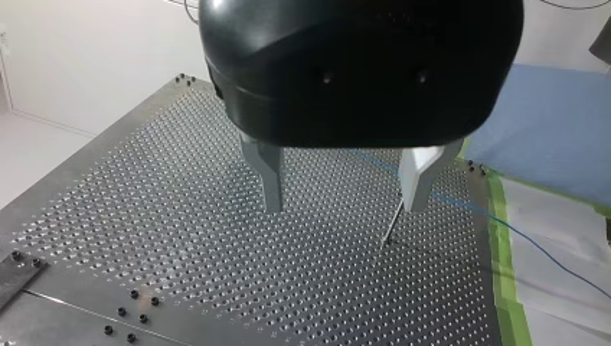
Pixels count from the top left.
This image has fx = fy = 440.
table visible?
=> Yes
Find the depth of the point at 185,25. Report lengths in mm.
=> 1573 millimeters
Tell me how far into the scene the point at 141,329 sits, measured from the camera. Report lengths in mm.
=> 557 millimeters
